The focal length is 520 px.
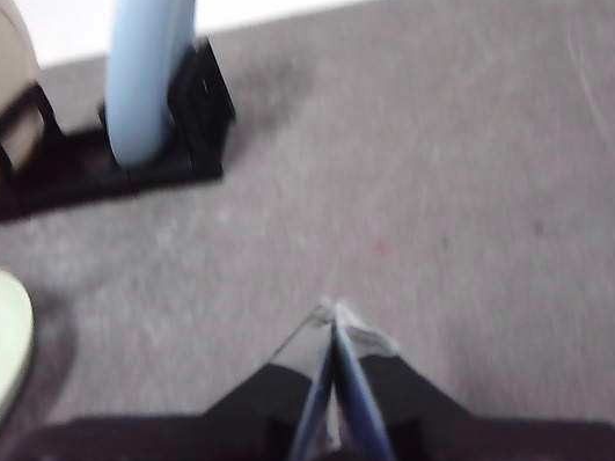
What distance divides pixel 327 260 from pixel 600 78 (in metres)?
0.270

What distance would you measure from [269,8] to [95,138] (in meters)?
0.338

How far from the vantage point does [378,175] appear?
0.374 m

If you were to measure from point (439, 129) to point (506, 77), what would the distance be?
0.092 m

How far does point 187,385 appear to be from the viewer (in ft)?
0.895

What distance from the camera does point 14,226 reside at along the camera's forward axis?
0.440 m

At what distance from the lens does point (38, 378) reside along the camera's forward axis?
0.993 ft

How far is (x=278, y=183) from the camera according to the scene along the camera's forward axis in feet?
1.304

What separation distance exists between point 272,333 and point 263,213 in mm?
110

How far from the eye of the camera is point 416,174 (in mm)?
364

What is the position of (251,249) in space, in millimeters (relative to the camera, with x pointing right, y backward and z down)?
(-36, -344, 12)

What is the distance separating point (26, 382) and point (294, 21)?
54.9cm

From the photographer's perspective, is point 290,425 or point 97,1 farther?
point 97,1

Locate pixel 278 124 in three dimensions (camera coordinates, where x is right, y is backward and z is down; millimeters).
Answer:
(-26, -473, -96)

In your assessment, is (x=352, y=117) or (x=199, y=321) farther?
(x=352, y=117)

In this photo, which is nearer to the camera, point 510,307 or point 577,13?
point 510,307

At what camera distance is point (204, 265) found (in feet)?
1.125

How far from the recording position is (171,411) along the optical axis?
26.2 cm

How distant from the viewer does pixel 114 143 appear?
36.9 cm

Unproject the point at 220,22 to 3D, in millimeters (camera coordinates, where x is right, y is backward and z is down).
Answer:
(-121, -729, -290)

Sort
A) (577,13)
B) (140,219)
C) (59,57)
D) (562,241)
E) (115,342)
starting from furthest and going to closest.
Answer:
(59,57), (577,13), (140,219), (115,342), (562,241)

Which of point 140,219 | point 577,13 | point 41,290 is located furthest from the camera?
point 577,13

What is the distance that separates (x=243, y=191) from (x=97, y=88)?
1.165 feet
